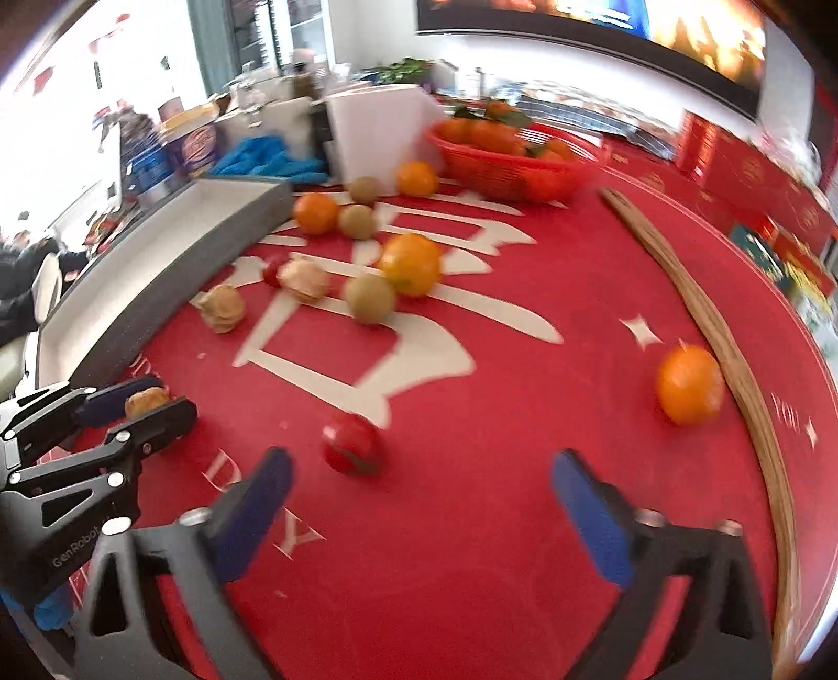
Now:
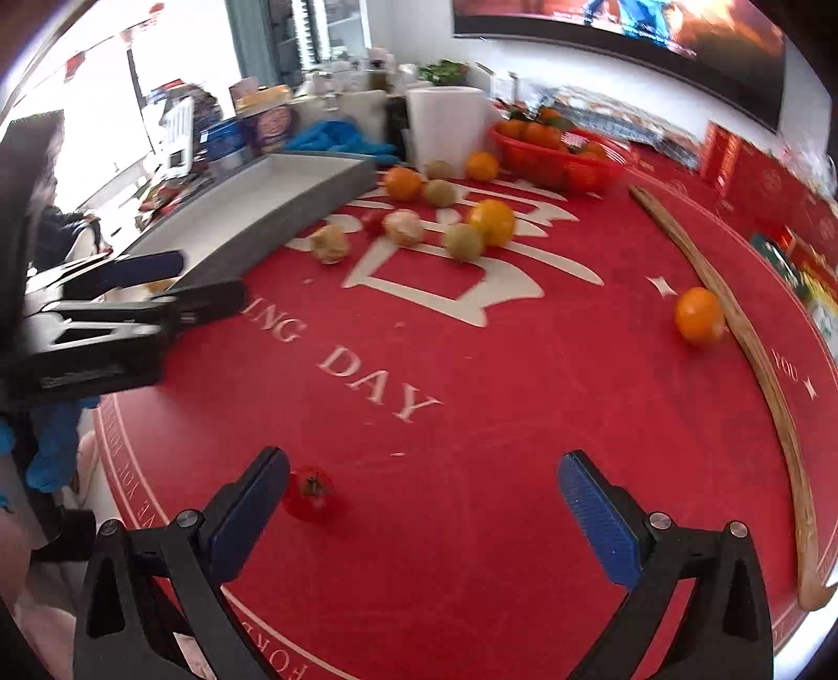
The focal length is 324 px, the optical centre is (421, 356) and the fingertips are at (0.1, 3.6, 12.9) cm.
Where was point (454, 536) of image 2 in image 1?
out of view
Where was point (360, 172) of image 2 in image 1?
[274, 199]
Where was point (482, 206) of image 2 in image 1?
[400, 242]
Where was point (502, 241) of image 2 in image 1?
[424, 289]
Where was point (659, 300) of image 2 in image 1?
[636, 353]
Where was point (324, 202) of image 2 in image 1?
[233, 242]
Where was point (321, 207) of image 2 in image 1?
[229, 249]
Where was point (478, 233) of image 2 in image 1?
[388, 284]
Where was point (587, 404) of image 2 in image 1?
[517, 535]
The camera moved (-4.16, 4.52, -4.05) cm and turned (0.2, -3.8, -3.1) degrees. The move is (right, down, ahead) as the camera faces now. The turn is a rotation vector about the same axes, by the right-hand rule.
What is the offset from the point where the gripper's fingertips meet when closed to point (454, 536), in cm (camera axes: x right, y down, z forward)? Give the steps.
Match in image 1: out of view, so can't triangulate
Depth: about 11.1 cm
Right of the camera: about 1.3 cm
Down from the camera: about 7.0 cm
Offset = (right, down, depth) - fingertips = (1.3, 7.0, 11.1) - (0.1, 3.6, 12.9) = (1.2, 3.4, -1.8) cm
Between the fingers? no
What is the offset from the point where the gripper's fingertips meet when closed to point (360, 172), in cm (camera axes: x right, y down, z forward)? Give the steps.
Match in image 1: (274, 199)
Lens distortion: too large to triangulate
Depth: about 26.9 cm
Right of the camera: about -5.9 cm
Down from the camera: about -17.7 cm
Offset = (right, down, depth) - fingertips = (-5.9, -17.7, 26.9) - (0.1, 3.6, 12.9) = (-6.0, -21.3, 14.0) cm
Between the fingers? no
